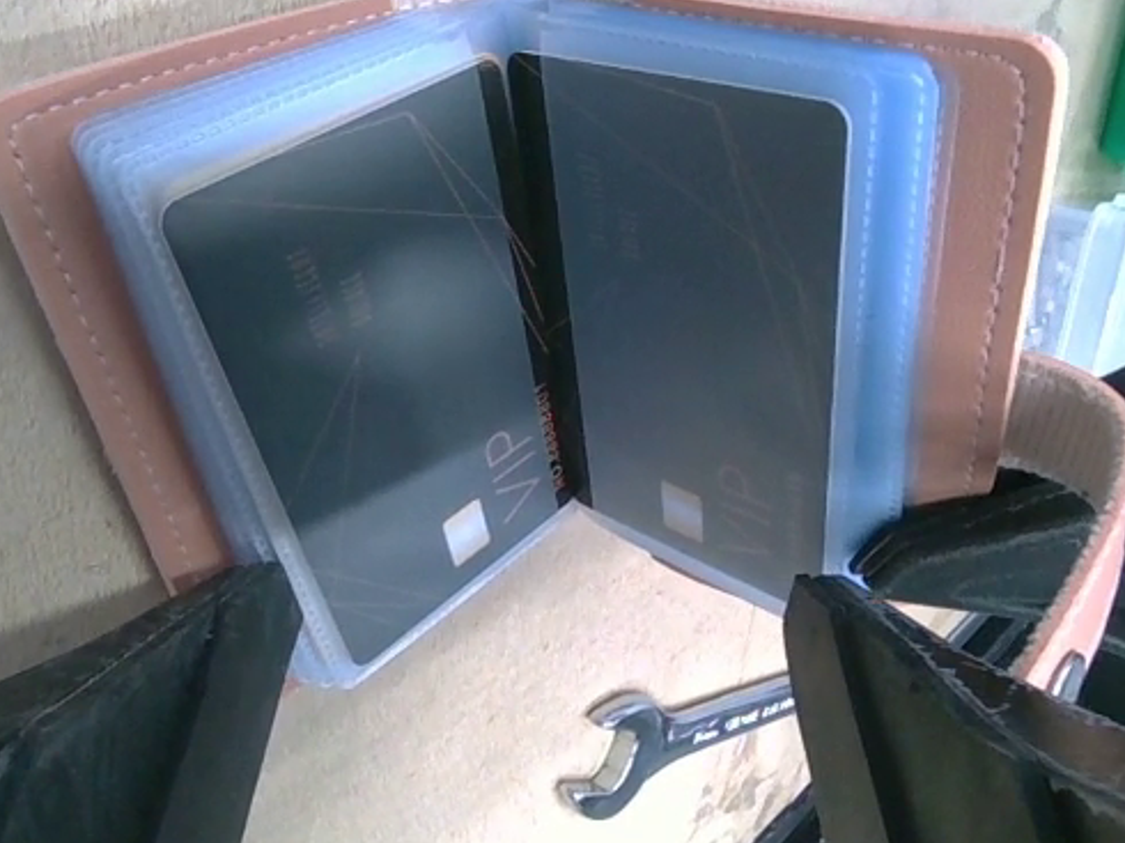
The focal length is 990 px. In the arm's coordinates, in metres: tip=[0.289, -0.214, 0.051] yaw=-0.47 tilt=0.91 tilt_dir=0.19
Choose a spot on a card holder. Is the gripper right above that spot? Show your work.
Card holder: pixel (49, 260)
Where the gripper would land: (435, 536)
Offset right in the image ≈ -0.050 m
Offset up in the image ≈ 0.051 m
Image right, in the arm's axes = (cos(yaw), sin(yaw)) = (cos(-0.47), sin(-0.47)) = (0.892, -0.453)
Image up, in the arm's axes = (-sin(yaw), cos(yaw)) = (0.453, 0.892)
Move = offset right · image right + offset up · image up = -0.050 · (0.892, -0.453) + 0.051 · (0.453, 0.892) = (-0.021, 0.068) m
Goal = tip + move = (0.289, -0.214) + (-0.021, 0.068) = (0.268, -0.146) m
Length of the move = √((-0.021)² + 0.068²) = 0.071 m
Lined up (within 0.02 m)? 0.071 ≥ 0.02, so no
